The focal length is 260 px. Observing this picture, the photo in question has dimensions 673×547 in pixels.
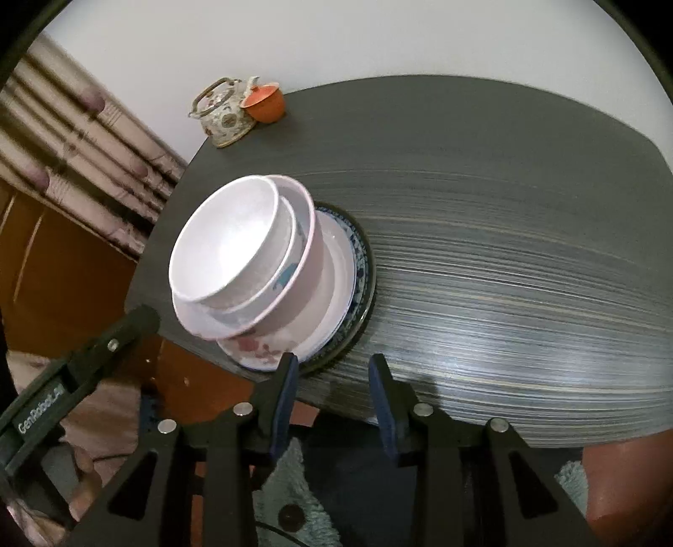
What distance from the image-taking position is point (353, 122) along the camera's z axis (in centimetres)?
35.3

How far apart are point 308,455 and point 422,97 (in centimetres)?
53.7

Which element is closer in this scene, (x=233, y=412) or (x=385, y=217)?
(x=233, y=412)

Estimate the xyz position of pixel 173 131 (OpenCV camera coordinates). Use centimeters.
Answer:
(-54.5, -54.2, 64.0)

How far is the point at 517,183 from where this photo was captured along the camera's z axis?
23.0cm

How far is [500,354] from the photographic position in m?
0.186

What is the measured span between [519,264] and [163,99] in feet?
3.056

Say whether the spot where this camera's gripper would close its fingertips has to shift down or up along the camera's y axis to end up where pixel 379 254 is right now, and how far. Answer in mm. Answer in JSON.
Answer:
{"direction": "up", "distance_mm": 72}

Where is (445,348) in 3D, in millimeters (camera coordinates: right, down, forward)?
(100, 52, 210)

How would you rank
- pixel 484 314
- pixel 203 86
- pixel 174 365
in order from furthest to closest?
pixel 174 365
pixel 203 86
pixel 484 314

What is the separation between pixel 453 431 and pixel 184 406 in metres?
1.267

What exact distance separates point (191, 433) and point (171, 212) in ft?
1.767

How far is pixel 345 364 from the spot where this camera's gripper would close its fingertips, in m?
0.111

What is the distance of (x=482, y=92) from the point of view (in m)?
0.294

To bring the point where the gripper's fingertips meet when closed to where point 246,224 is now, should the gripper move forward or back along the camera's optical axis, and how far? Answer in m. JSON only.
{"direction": "forward", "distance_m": 0.061}

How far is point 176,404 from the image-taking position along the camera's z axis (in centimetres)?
98.5

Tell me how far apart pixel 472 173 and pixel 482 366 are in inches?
8.56

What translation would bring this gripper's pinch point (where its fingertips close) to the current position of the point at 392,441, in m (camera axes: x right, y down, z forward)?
(0.018, 0.011, -0.060)

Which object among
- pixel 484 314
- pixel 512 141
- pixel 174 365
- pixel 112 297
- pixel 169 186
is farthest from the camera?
pixel 174 365

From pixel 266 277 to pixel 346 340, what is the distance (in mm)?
85

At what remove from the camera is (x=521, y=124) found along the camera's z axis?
0.818ft

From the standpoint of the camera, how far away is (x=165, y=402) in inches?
39.45

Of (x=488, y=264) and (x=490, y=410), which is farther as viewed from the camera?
(x=488, y=264)

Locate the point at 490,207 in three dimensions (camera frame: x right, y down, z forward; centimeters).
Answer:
(17.2, -8.8, 23.4)

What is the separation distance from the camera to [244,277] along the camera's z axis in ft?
0.488

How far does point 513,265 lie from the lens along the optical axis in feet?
0.682

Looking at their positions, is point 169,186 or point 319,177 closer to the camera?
point 319,177
